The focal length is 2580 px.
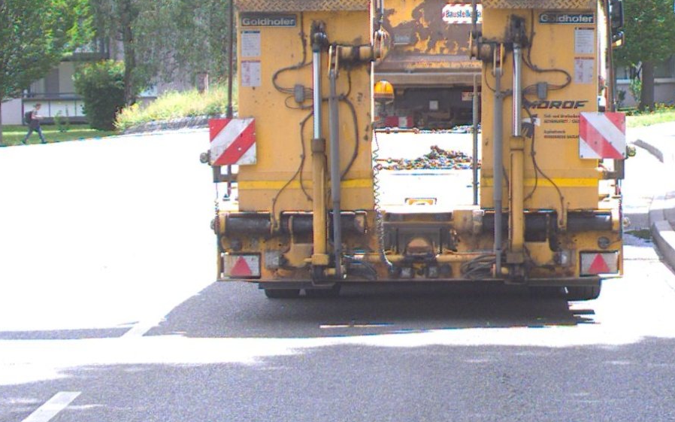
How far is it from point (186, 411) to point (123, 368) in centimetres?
195

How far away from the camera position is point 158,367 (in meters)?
13.9

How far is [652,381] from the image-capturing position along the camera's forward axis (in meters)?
13.1

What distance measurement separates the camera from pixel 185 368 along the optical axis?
13955mm

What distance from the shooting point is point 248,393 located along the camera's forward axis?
505 inches

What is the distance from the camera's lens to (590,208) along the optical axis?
15.4m

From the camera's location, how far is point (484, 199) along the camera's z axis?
52.4ft

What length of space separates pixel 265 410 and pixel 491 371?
179 centimetres

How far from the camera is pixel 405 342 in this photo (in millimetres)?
15164

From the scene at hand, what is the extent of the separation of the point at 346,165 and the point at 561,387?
302cm

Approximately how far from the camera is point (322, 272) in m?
15.7

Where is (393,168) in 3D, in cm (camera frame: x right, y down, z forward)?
(41, -31, 1883)

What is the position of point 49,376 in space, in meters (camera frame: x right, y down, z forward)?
(-1.50, 0.86, 13.56)

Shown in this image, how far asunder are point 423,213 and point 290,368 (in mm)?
2175

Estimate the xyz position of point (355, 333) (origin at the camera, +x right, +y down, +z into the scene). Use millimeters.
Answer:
(105, 736, 15588)

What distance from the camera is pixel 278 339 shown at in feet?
50.2
